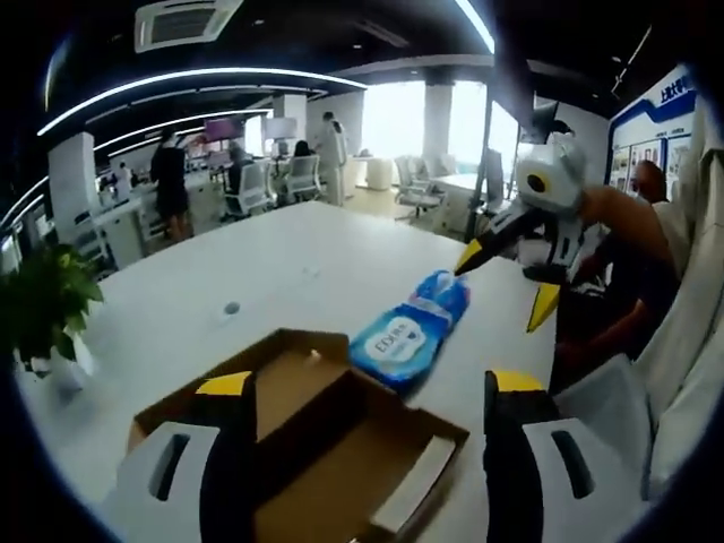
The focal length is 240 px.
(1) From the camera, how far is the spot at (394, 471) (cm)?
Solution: Approx. 20.6 centimeters.
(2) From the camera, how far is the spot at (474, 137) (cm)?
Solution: Approx. 370.8 centimeters.
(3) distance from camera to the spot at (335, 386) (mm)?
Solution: Approx. 236 millimeters.
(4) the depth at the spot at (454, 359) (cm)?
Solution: Approx. 36.8 centimeters.
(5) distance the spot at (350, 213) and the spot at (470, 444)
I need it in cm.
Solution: Approx. 96.1 centimeters.
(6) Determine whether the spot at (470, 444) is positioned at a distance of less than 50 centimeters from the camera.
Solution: Yep.
